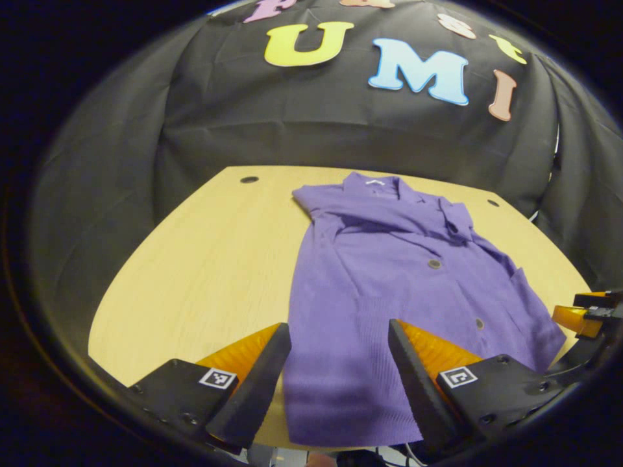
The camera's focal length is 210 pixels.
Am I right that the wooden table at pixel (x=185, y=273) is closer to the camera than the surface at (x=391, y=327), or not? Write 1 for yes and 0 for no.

0

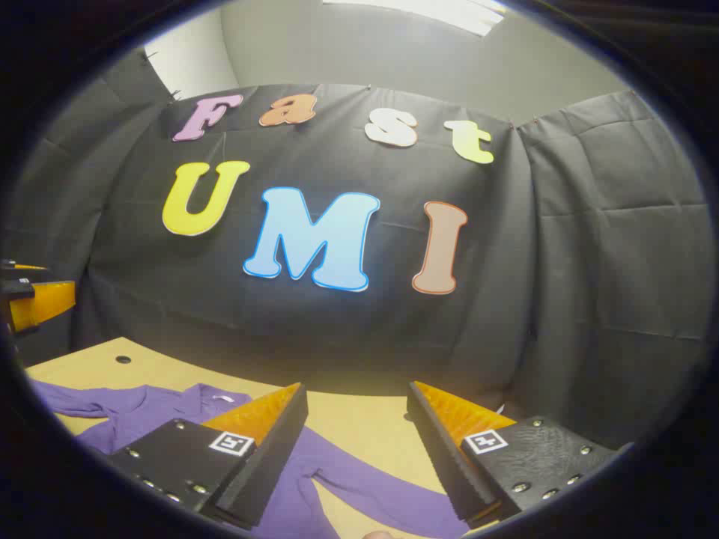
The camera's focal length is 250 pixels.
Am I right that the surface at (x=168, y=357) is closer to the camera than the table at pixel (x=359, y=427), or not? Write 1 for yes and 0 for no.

0

